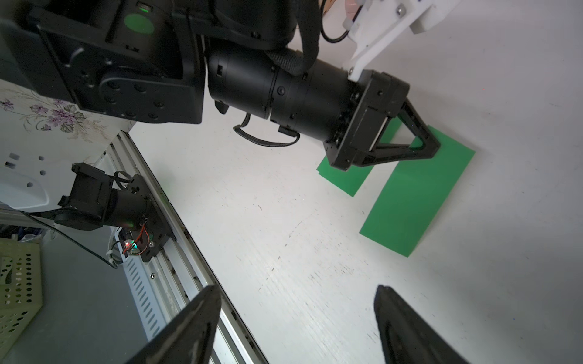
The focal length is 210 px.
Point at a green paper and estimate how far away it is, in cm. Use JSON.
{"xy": [417, 195], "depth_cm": 21.3}
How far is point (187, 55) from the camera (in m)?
0.129
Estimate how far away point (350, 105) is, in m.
0.156
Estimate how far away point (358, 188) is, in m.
0.267
